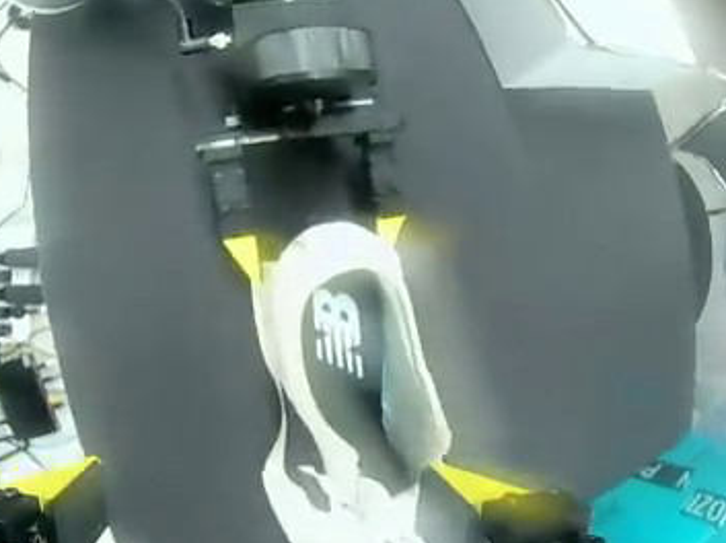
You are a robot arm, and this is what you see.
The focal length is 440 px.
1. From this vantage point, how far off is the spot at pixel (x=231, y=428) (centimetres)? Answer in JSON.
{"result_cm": 28.9}
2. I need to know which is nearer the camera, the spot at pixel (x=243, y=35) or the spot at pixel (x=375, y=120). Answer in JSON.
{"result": "spot at pixel (x=243, y=35)"}
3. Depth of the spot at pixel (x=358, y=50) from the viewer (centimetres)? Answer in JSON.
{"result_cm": 19.0}
